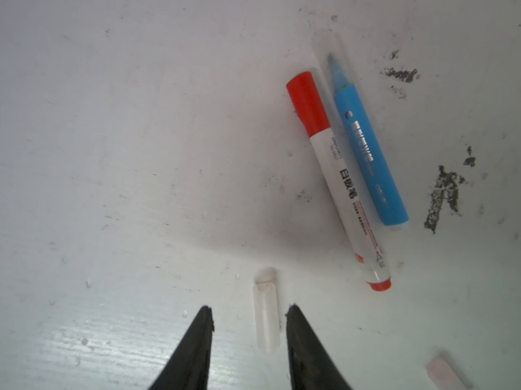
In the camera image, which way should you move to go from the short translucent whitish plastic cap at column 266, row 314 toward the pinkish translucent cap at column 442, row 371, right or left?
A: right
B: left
A

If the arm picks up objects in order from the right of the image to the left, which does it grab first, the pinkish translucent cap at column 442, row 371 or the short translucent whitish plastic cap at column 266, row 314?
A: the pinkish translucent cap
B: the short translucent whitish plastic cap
A

